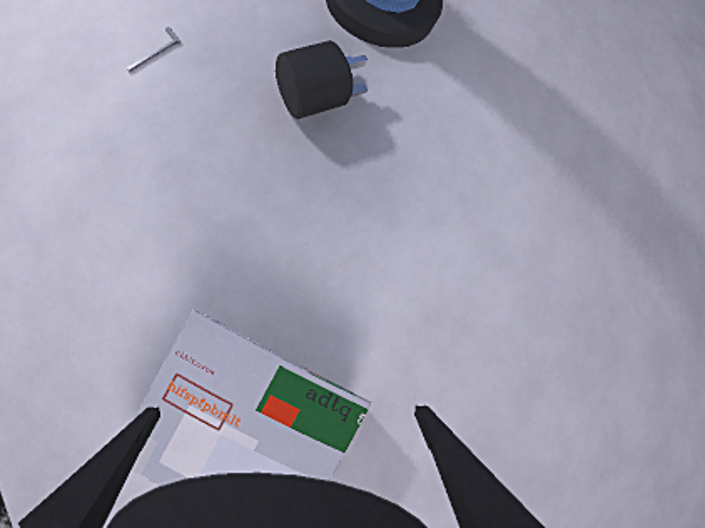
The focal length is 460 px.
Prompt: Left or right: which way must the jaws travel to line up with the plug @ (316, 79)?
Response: Right.

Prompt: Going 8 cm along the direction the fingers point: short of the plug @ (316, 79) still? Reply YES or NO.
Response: YES.

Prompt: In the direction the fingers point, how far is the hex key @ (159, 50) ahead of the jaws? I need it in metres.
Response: Around 0.15 m.

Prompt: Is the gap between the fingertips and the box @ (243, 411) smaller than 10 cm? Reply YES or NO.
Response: YES.

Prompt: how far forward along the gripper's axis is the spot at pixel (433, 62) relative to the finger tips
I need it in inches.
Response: Around 7 in.

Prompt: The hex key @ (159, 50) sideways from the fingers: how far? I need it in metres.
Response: Left: 0.09 m.

